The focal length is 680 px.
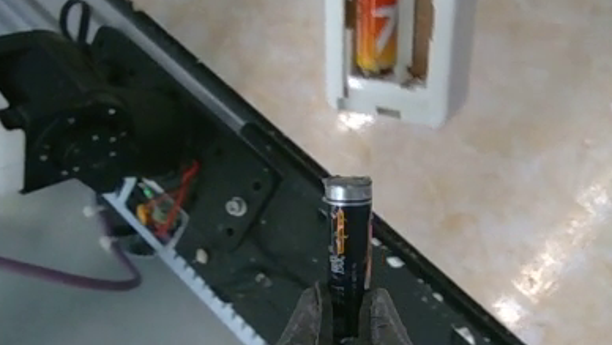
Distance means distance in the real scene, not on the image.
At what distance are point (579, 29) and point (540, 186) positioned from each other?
8.9 cm

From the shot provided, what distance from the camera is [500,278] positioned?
0.393 metres

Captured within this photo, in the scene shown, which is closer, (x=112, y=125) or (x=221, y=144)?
(x=112, y=125)

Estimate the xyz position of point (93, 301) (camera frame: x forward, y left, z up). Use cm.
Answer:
(57.2, 17.2, -10.7)

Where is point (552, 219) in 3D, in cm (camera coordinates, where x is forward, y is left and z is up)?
(37.6, -14.1, -2.7)

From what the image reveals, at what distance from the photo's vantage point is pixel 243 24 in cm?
48.4

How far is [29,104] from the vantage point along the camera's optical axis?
1.259 feet

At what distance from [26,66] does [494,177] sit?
0.275 meters

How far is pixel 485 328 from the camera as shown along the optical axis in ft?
1.324

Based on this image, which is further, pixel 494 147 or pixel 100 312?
pixel 100 312

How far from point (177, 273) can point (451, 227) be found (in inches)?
8.69

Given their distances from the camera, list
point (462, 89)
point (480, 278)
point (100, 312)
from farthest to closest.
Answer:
point (100, 312) > point (480, 278) > point (462, 89)

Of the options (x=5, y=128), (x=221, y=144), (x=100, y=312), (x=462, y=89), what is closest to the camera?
(x=462, y=89)

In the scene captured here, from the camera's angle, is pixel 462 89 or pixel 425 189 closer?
pixel 462 89

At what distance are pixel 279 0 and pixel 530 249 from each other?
0.762 feet

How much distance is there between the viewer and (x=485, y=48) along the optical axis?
393 mm

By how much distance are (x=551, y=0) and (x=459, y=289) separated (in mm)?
178

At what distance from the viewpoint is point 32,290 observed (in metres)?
0.613

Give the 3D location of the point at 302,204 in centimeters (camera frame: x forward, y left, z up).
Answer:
(46.3, 0.1, -2.2)

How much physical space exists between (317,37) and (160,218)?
0.590 feet

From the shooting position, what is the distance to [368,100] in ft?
0.588

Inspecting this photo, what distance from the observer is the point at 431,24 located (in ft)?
0.542

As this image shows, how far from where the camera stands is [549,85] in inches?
14.70
